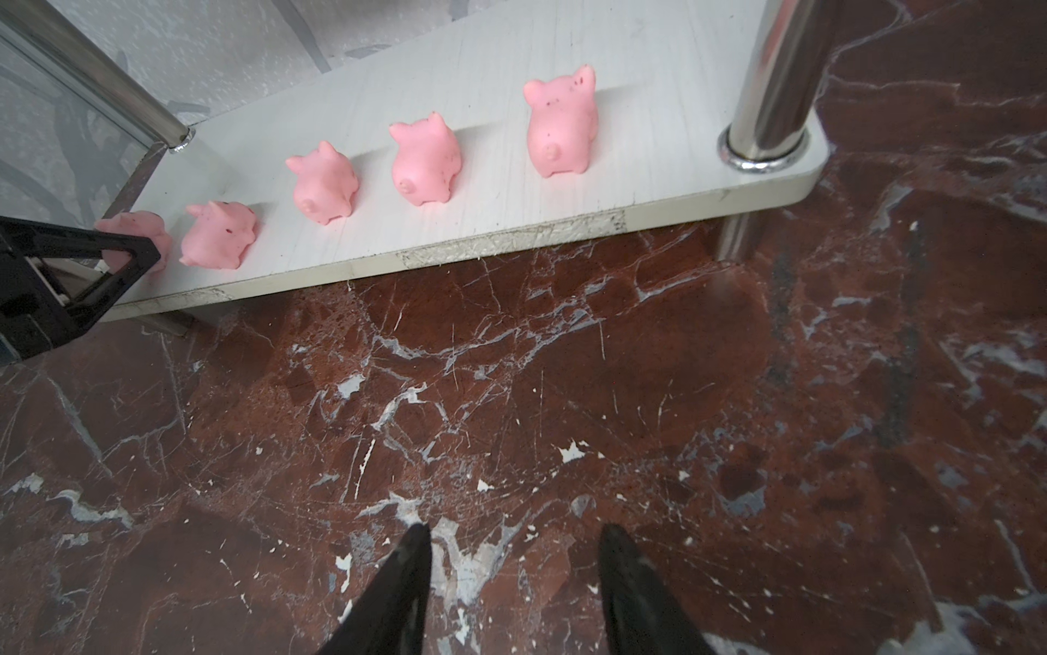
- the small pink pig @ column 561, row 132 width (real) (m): 0.03
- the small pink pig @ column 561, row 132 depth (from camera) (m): 0.16
